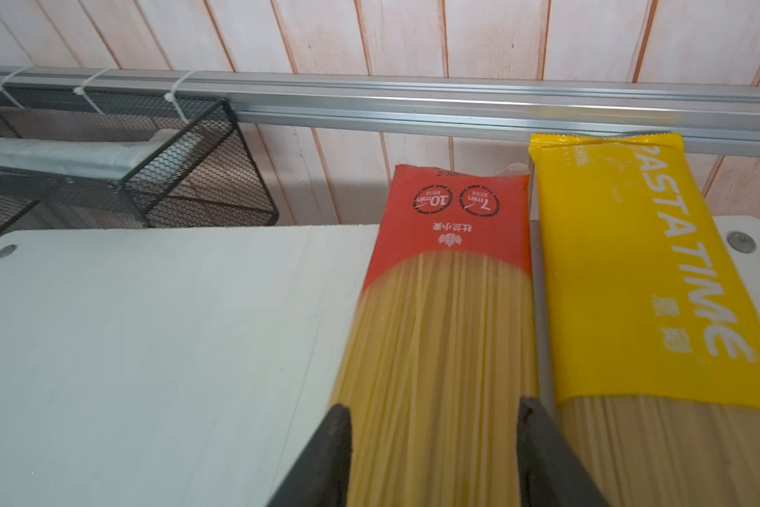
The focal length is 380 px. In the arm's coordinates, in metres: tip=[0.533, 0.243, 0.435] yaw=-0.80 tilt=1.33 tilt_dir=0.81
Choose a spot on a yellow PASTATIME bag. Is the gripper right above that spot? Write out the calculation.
Yellow PASTATIME bag: pixel (647, 284)
Spot straight below the gripper: (438, 477)
Error right in the picture ≈ 0.088 m
Error up in the picture ≈ 0.061 m
Picture right, in the arm's axes = (cos(yaw), sin(yaw)) = (cos(-0.80), sin(-0.80)) = (0.697, -0.717)
Picture up, in the arm's axes = (-sin(yaw), cos(yaw)) = (0.717, 0.697)
Move = error right * picture right + error up * picture up = 0.088 * (0.697, -0.717) + 0.061 * (0.717, 0.697) = (0.105, -0.021) m
Target = tip + move = (0.533, 0.243) + (0.105, -0.021) = (0.638, 0.222) m
Distance to move = sqrt(0.105^2 + (-0.021)^2) = 0.107 m
Lined up (within 0.02 m)? 0.107 >= 0.02, so no
